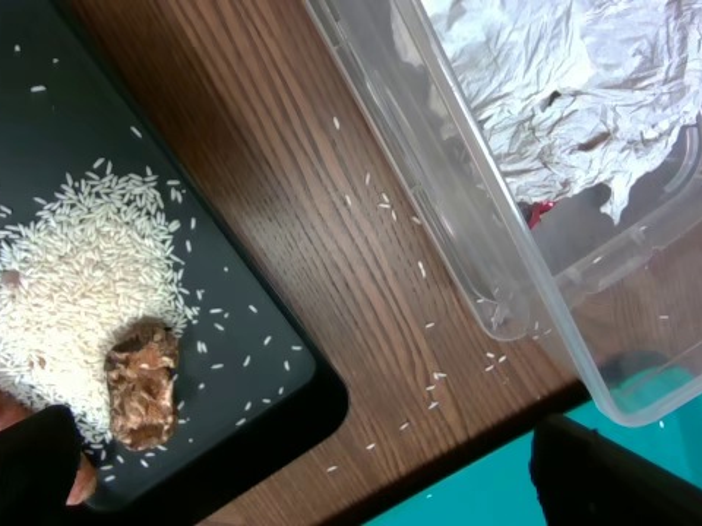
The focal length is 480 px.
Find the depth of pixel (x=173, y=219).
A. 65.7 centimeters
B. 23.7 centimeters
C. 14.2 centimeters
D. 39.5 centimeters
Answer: B
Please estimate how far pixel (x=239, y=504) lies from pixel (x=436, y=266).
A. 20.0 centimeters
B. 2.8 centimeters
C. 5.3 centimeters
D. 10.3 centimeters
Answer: A
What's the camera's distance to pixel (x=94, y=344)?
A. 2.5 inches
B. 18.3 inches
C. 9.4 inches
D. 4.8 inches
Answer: C
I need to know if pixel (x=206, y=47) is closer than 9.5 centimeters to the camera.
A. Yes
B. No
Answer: B
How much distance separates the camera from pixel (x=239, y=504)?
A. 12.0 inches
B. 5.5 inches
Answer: A
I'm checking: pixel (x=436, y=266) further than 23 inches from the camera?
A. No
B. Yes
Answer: A
